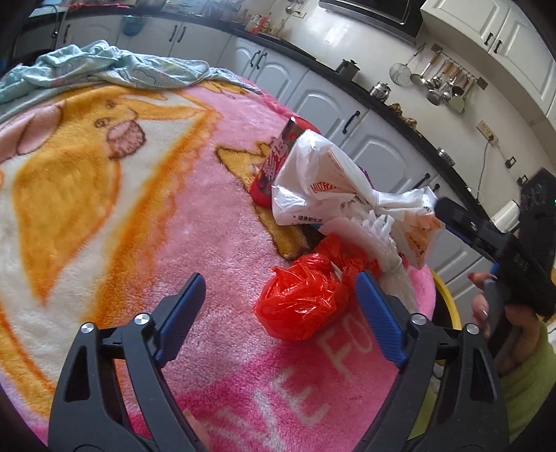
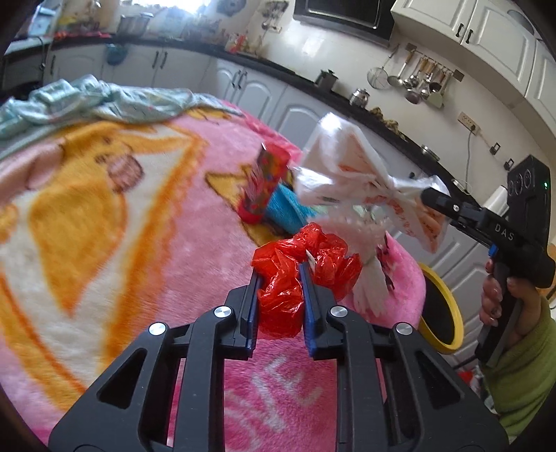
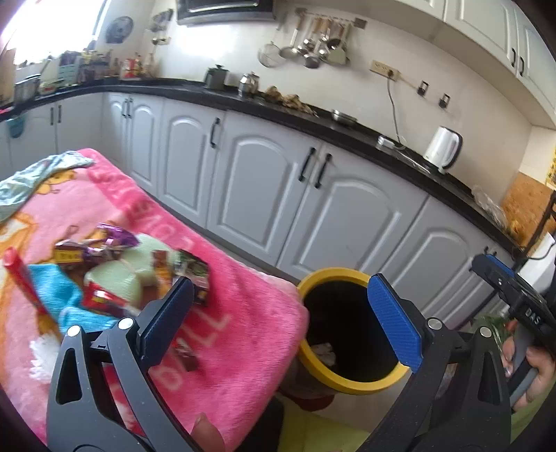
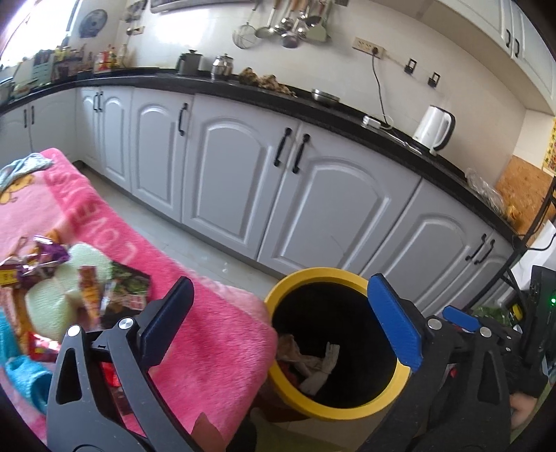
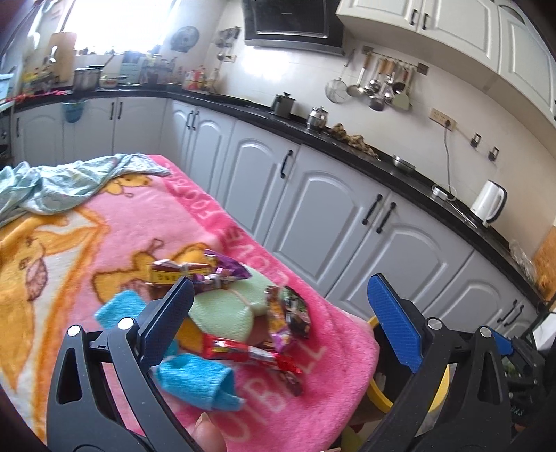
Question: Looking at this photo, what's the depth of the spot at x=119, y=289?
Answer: around 21.7 cm

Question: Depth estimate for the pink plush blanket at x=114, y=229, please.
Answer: around 29.6 cm

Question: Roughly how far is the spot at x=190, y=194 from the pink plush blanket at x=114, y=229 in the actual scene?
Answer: around 20.9 cm

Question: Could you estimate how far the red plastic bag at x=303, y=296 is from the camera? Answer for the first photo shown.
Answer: around 10.0 cm

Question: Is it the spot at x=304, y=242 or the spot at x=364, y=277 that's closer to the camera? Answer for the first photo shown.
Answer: the spot at x=364, y=277

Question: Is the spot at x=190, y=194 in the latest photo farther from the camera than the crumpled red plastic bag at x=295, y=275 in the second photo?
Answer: yep

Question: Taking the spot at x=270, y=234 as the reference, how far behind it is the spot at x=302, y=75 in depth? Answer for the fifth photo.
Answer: around 22.1 cm

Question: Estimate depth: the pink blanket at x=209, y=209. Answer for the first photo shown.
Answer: around 17.8 cm

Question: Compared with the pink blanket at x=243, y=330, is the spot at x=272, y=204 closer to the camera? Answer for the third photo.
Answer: nope

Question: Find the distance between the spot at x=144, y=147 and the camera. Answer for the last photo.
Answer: around 138.1 cm

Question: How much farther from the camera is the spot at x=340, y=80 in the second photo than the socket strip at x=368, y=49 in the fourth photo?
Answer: 52.6 cm

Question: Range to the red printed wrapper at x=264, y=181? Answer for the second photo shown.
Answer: around 21.3 cm

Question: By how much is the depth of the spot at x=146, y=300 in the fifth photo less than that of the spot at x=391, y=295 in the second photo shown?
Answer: 3.9 cm

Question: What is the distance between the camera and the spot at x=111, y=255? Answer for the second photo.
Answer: around 13.9 cm

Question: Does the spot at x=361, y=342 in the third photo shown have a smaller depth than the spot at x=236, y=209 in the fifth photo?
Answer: yep

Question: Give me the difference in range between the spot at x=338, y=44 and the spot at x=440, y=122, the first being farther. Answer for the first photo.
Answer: around 25.1 cm

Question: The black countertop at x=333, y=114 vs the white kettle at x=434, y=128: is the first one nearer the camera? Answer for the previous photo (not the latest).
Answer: yep

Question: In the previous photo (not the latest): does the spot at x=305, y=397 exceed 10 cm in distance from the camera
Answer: yep

